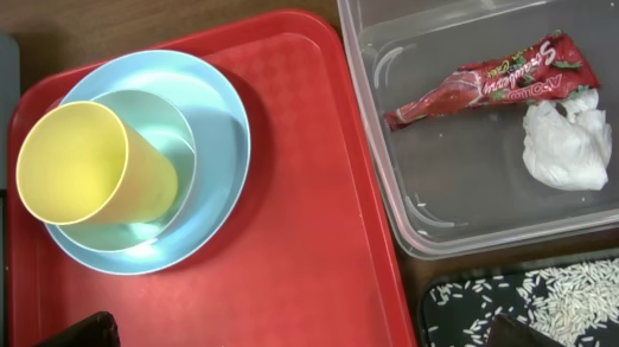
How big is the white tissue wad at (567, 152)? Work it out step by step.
Actual span: about 5.8 cm
Edges: (567, 100), (567, 190)
Apparent span = 190 - 100 = 90 px
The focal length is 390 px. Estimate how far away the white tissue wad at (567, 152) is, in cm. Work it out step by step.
Depth = focal length * actual span / apparent span = 390 * 5.8 / 90 = 25.1 cm
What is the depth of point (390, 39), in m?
0.30
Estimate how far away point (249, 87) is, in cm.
31.7
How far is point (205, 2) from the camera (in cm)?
34.7
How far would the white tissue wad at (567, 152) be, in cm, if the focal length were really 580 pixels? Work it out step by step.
Depth = focal length * actual span / apparent span = 580 * 5.8 / 90 = 37.4 cm
